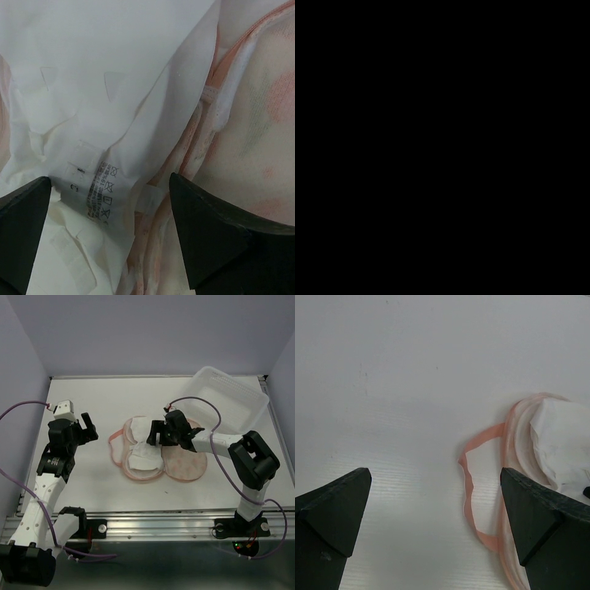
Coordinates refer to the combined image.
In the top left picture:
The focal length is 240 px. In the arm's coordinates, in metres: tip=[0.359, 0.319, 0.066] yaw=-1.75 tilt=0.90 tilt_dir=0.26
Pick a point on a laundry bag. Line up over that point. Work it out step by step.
Laundry bag: pixel (276, 123)
Where the gripper would land: (109, 180)
Error right in the image ≈ 0.088 m
Error up in the image ≈ 0.033 m
Image right, in the arm's axes = (cos(yaw), sin(yaw)) = (cos(-1.75), sin(-1.75)) = (-0.178, -0.984)
Image up, in the arm's axes = (-sin(yaw), cos(yaw)) = (0.984, -0.178)
Move = error right · image right + error up · image up = 0.088 · (-0.178, -0.984) + 0.033 · (0.984, -0.178) = (0.017, -0.092) m
New position = tip + move = (0.359, 0.319) + (0.017, -0.092) = (0.376, 0.227) m
Length of the move = √(0.017² + (-0.092)²) = 0.094 m
Lined up before the move (within 0.02 m)? 0.094 ≥ 0.02, so no
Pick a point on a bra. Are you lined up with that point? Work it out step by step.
Bra: pixel (92, 74)
Where the gripper would land: (109, 180)
Error right in the image ≈ -0.004 m
Error up in the image ≈ 0.062 m
Image right, in the arm's axes = (cos(yaw), sin(yaw)) = (cos(-1.75), sin(-1.75)) = (-0.178, -0.984)
Image up, in the arm's axes = (-sin(yaw), cos(yaw)) = (0.984, -0.178)
Move = error right · image right + error up · image up = -0.004 · (-0.178, -0.984) + 0.062 · (0.984, -0.178) = (0.062, -0.007) m
New position = tip + move = (0.359, 0.319) + (0.062, -0.007) = (0.421, 0.312) m
Length of the move = √(0.062² + (-0.007)²) = 0.062 m
Lined up (within 0.02 m)? 0.062 ≥ 0.02, so no
